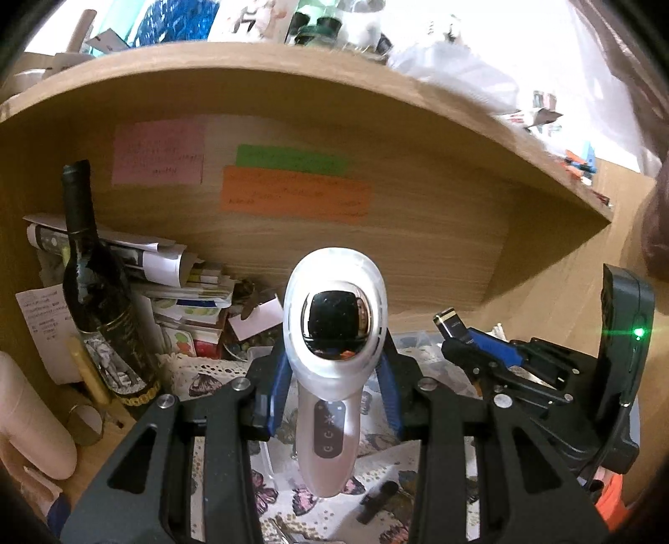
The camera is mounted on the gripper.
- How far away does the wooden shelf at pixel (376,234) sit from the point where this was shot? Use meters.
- 0.381 m
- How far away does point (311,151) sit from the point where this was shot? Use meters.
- 0.302 m
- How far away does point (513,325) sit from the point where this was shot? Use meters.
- 0.410 m
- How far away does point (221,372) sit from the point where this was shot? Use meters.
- 0.284 m
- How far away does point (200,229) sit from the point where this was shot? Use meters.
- 0.313 m
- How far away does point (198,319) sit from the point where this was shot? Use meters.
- 0.237 m
